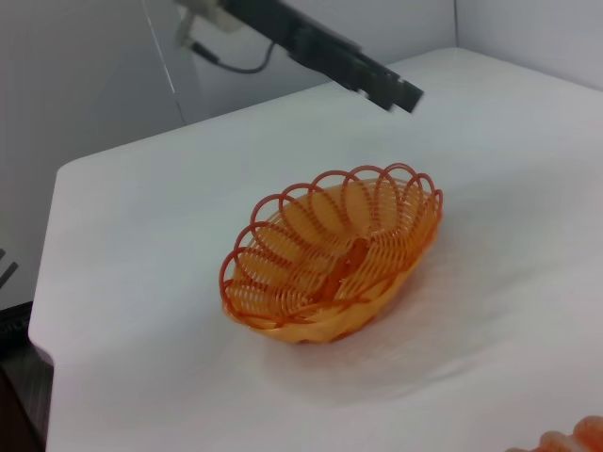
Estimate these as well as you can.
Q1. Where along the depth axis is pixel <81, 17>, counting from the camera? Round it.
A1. Roughly 42 inches from the viewpoint.

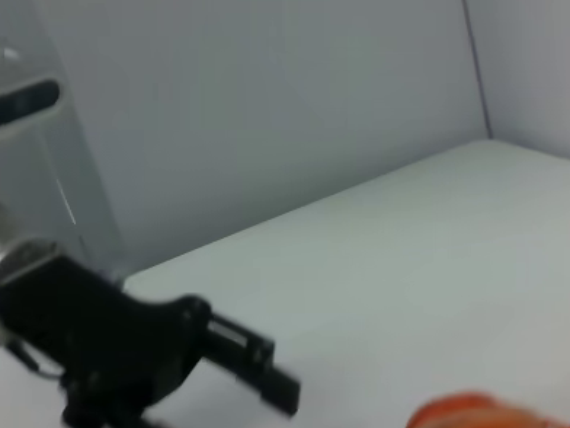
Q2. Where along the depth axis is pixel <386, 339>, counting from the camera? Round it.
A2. Roughly 23 inches from the viewpoint.

